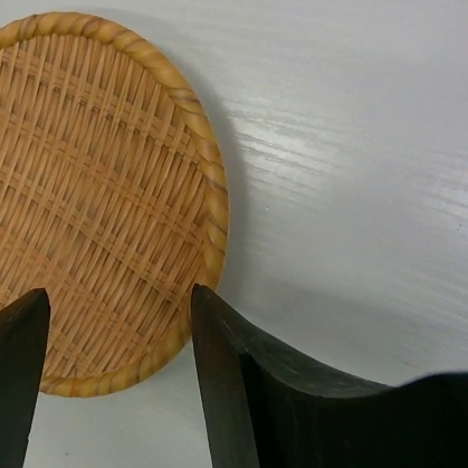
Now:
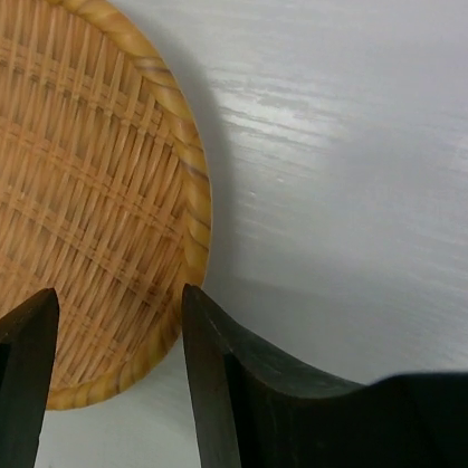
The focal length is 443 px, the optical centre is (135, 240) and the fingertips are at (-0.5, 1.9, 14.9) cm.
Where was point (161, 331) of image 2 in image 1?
[180, 326]
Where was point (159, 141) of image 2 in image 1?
[186, 159]
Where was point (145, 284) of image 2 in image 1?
[167, 284]
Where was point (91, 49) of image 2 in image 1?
[132, 81]
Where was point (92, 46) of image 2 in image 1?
[134, 78]
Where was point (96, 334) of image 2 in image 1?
[121, 328]
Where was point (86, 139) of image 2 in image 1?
[123, 155]
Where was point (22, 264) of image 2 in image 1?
[59, 264]
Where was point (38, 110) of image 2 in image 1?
[83, 130]
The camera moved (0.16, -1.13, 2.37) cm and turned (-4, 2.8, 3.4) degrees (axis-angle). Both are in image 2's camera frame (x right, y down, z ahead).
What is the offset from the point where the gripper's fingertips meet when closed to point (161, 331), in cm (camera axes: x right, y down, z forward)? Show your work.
In image 1: (180, 326)
Lens distortion: small
With the camera's turn undone = (180, 326) rotated by (4, -2.8, -3.4) degrees = (162, 292)
Disparity in y = 292 − 331 = -39 px
Pixels from centre = 292 − 240 = 52 px
Depth = (focal length × move down − pixels from centre × move ahead) ÷ disparity = (443 × (-1.13) − 52 × 2.37) ÷ (-39) = (-500.59 − 123.24) ÷ (-39) = -623.83 ÷ (-39) = 16.0 cm
Right of the camera = (x − centre x) × depth ÷ focal length = (161 − 135) × 16.0 ÷ 443 = 0.9 cm
Down from the camera = (y − centre y) × depth ÷ focal length = (331 − 240) × 16.0 ÷ 443 = 3.3 cm
From the fingertips = (right, down, depth) − fingertips = (0.9, 3.3, 16.0) − (-0.5, 1.9, 14.9) = (1.4, 1.4, 1.1) cm
Is that point where the fingertips would close? maybe
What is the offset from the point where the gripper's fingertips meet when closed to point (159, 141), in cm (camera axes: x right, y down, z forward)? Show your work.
In image 1: (186, 159)
Lens distortion: small
With the camera's turn undone = (186, 159) rotated by (4, -2.8, -3.4) degrees = (159, 125)
Disparity in y = 125 − 141 = -16 px
Pixels from centre = 125 − 240 = -115 px
Depth = (focal length × move down − pixels from centre × move ahead) ÷ disparity = (443 × (-1.13) − (-115) × 2.37) ÷ (-16) = (-500.59 − (-272.55)) ÷ (-16) = -228.04 ÷ (-16) = 14.3 cm
Right of the camera = (x − centre x) × depth ÷ focal length = (159 − 135) × 14.3 ÷ 443 = 0.8 cm
Down from the camera = (y − centre y) × depth ÷ focal length = (141 − 240) × 14.3 ÷ 443 = -3.2 cm
From the fingertips = (right, down, depth) − fingertips = (0.8, -3.2, 14.3) − (-0.5, 1.9, 14.9) = (1.3, -5.1, -0.6) cm
Is that point where the fingertips would close? no
